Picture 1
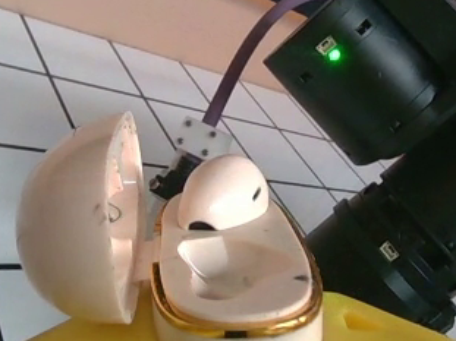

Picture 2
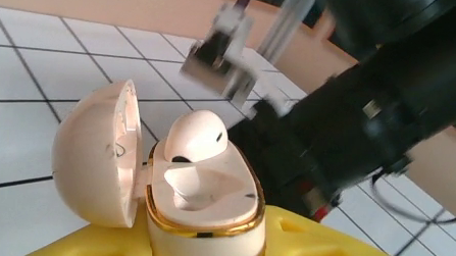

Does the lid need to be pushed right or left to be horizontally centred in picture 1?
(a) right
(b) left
(a)
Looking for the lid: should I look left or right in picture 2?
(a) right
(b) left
(b)
